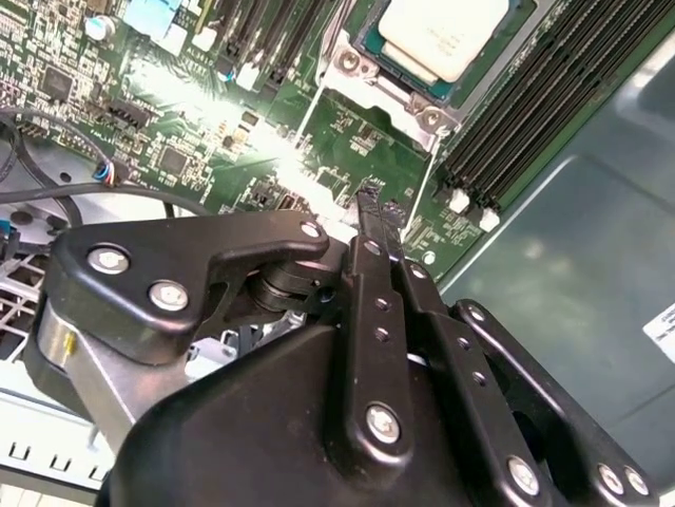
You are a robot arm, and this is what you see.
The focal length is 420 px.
Q1. Depth reading at the silver cpu cover located at (358, 66)? Reply in plain English.
A1. I'd estimate 182 millimetres.

Q2. Depth reading at the thin metal lever rod located at (312, 105)? Reply in plain English.
A2. I'd estimate 195 millimetres.

Q3. Depth reading at point (93, 392)? Reply in plain English.
A3. I'd estimate 68 millimetres.

Q4. Depth reading at point (113, 180)? Reply in plain English.
A4. I'd estimate 196 millimetres.

Q5. Depth reading at point (493, 432)? Reply in plain English.
A5. I'd estimate 71 millimetres.

Q6. Depth reading at point (122, 207)? Reply in plain English.
A6. I'd estimate 237 millimetres.

Q7. Work out how far the thin metal lever rod located at (312, 105) is from the silver cpu cover located at (358, 66). Reply in plain English.
A7. ~27 millimetres

Q8. Is the separation between point (637, 354) and the camera under 70 millimetres? Return a boolean.
A8. false

